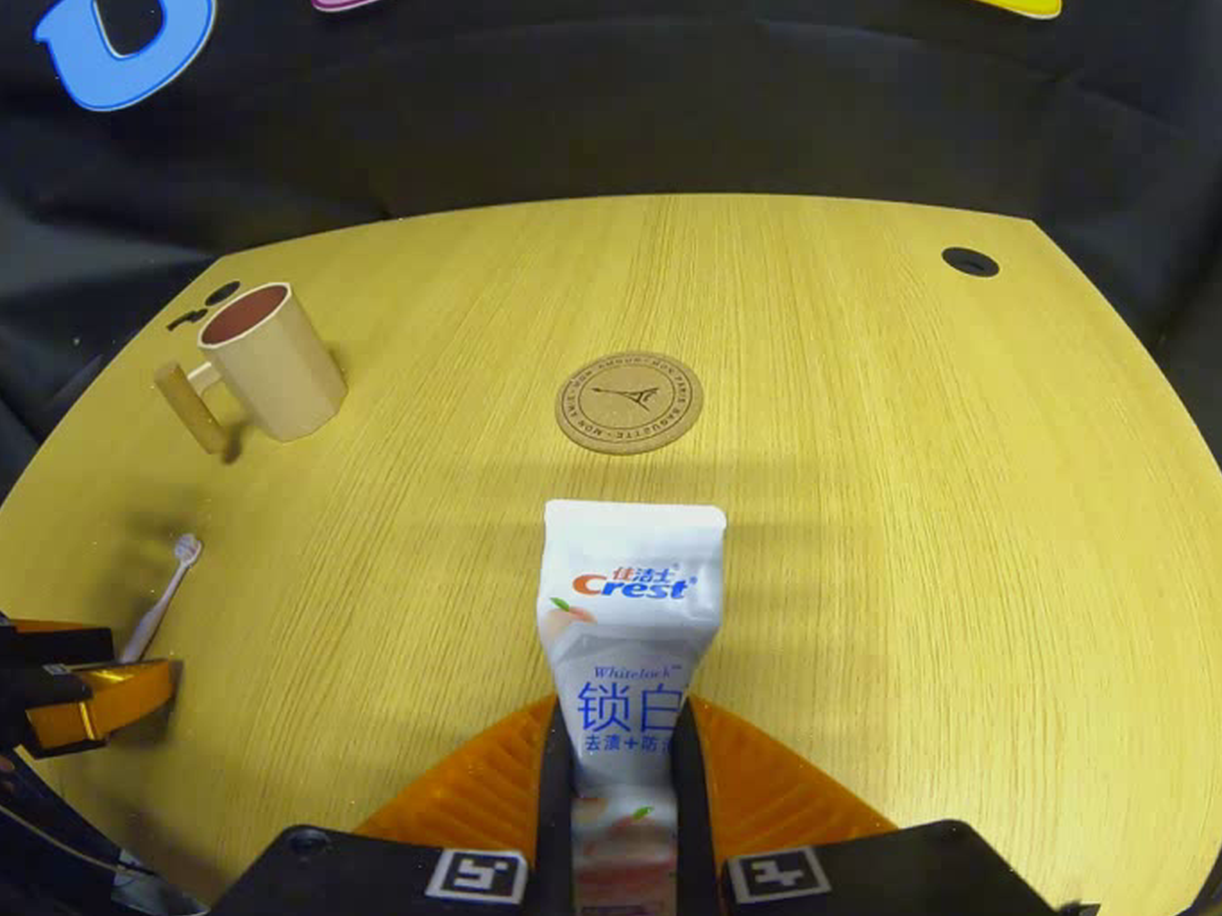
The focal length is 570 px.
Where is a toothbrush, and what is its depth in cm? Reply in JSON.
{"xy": [145, 632], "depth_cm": 26.5}
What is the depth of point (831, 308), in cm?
39.9
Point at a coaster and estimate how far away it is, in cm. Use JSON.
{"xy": [627, 405], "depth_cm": 35.8}
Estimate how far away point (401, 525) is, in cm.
31.5
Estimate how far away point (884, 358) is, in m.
0.354
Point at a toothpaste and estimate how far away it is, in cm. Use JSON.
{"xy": [627, 637], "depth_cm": 12.4}
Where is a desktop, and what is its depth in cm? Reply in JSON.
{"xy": [990, 548], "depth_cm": 24.7}
